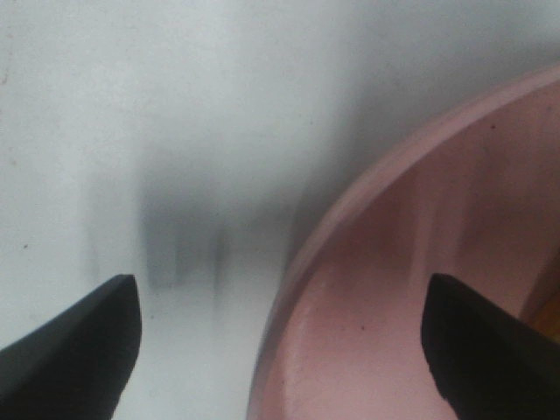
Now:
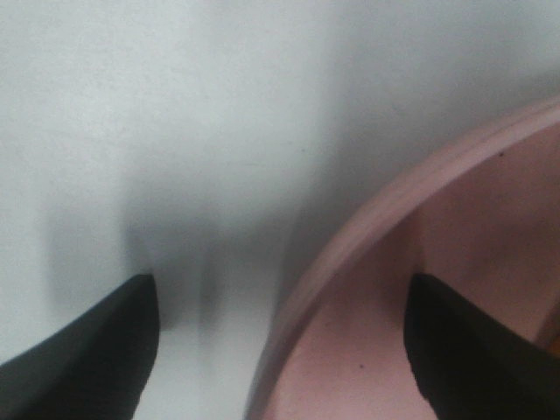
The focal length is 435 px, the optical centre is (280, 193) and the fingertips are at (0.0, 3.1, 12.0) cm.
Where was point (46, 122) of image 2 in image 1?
[81, 93]
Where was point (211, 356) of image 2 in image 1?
[225, 307]
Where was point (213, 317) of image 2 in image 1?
[226, 273]
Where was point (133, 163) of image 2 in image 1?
[158, 133]
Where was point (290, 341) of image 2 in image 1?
[293, 302]
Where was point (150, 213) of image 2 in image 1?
[171, 180]
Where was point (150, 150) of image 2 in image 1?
[172, 120]
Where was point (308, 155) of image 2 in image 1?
[316, 127]
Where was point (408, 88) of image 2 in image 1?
[408, 63]
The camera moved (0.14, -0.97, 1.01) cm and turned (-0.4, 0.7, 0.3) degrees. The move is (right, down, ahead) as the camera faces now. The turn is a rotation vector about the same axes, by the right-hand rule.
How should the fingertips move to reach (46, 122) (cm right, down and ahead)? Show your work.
Match in image 1: (81, 93)
Lens distortion: small
Corrected for the turn = (81, 93) rotated by (0.4, -0.7, -0.3) degrees = (74, 90)
Shift in y = 90 - 122 = -32 px
Pixels from centre = 90 - 193 = -103 px
Depth = (focal length · move down - pixels from centre · move ahead) / shift = (435 · (-0.97) - (-103) · 1.01) / (-32) = (-421.95 - (-104.03)) / (-32) = -317.92 / (-32) = 9.9 cm
Right of the camera = (x - centre x) · depth / focal length = (46 - 280) · 9.9 / 435 = -5.3 cm
Down from the camera = (y - centre y) · depth / focal length = (122 - 193) · 9.9 / 435 = -1.6 cm
From the fingertips = (right, down, depth) - fingertips = (-5.3, -1.6, 9.9) - (0.0, 3.1, 12.0) = (-5.3, -4.7, -2.1) cm
Between the fingers? no
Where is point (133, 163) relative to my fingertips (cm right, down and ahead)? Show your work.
Match in image 1: (158, 133)
Lens distortion: small
Corrected for the turn = (158, 133) rotated by (0.4, -0.7, -0.3) degrees = (152, 130)
Shift in y = 130 - 163 = -33 px
Pixels from centre = 130 - 193 = -63 px
Depth = (focal length · move down - pixels from centre · move ahead) / shift = (435 · (-0.97) - (-63) · 1.01) / (-33) = (-421.95 - (-63.63)) / (-33) = -358.32 / (-33) = 10.9 cm
Right of the camera = (x - centre x) · depth / focal length = (133 - 280) · 10.9 / 435 = -3.7 cm
Down from the camera = (y - centre y) · depth / focal length = (163 - 193) · 10.9 / 435 = -0.8 cm
From the fingertips = (right, down, depth) - fingertips = (-3.7, -0.8, 10.9) - (0.0, 3.1, 12.0) = (-3.7, -3.9, -1.1) cm
Between the fingers? no
